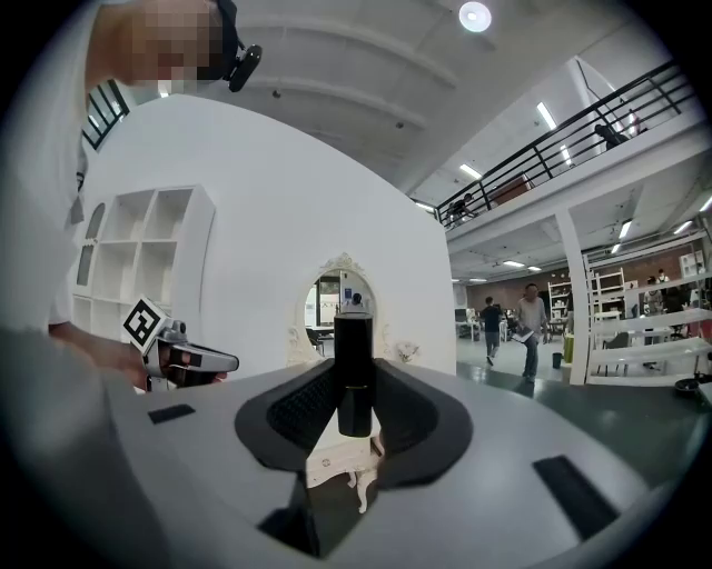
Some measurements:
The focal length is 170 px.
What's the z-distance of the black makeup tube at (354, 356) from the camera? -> 0.10 m
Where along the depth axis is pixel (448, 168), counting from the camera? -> 3.87 m
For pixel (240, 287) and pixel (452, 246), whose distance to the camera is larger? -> Pixel (452, 246)
